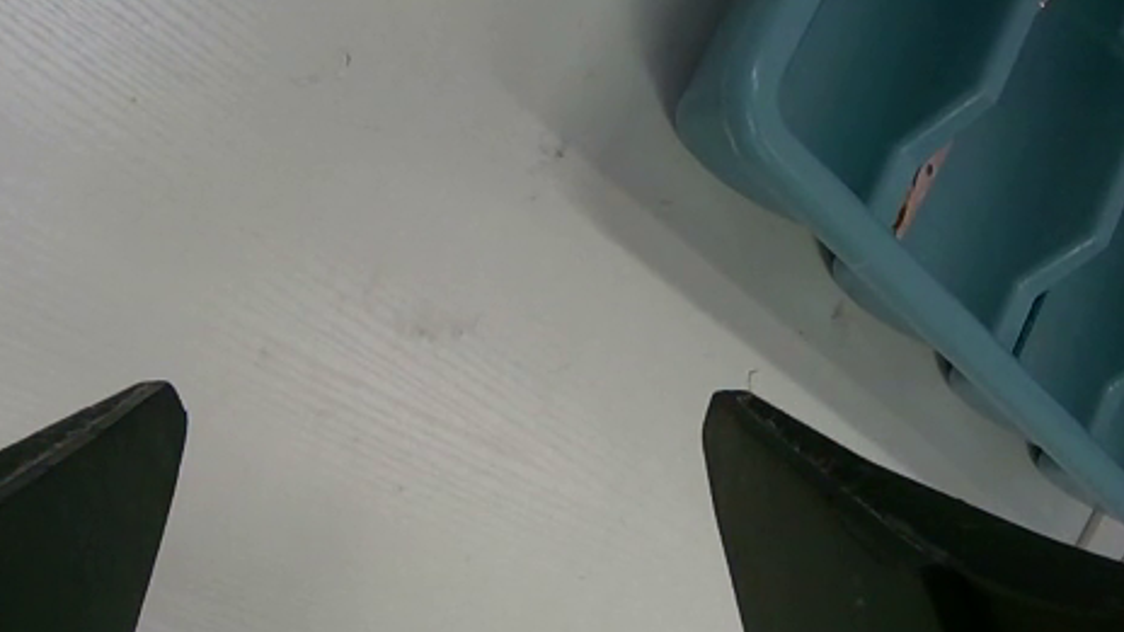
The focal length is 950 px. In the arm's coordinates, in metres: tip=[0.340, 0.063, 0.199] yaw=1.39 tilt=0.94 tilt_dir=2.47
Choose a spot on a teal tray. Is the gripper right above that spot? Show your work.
Teal tray: pixel (982, 66)
Where the gripper would land: (153, 307)
Gap right in the image: about 0.319 m
Gap up in the image: about 0.094 m
Image right, in the arm's axes = (cos(yaw), sin(yaw)) = (cos(1.39), sin(1.39)) = (0.180, 0.984)
Image up, in the arm's axes = (-sin(yaw), cos(yaw)) = (-0.984, 0.180)
Move = gap right * image right + gap up * image up = 0.319 * (0.180, 0.984) + 0.094 * (-0.984, 0.180) = (-0.035, 0.331) m
Target = tip + move = (0.340, 0.063) + (-0.035, 0.331) = (0.305, 0.394) m
Length of the move = sqrt((-0.035)^2 + 0.331^2) = 0.333 m
Lined up (within 0.02 m)? 0.333 >= 0.02, so no
